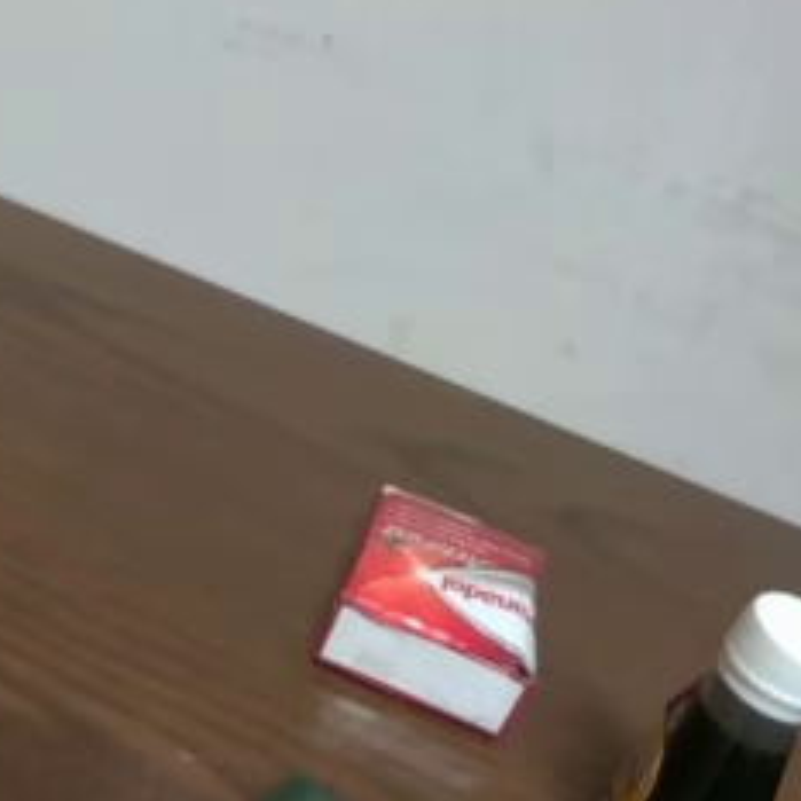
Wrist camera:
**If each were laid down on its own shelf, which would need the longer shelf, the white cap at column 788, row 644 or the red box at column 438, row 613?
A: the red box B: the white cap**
A: the red box

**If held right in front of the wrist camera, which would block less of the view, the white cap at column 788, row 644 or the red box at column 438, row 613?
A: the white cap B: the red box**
A: the white cap

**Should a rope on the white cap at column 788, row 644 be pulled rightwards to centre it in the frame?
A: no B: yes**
A: no

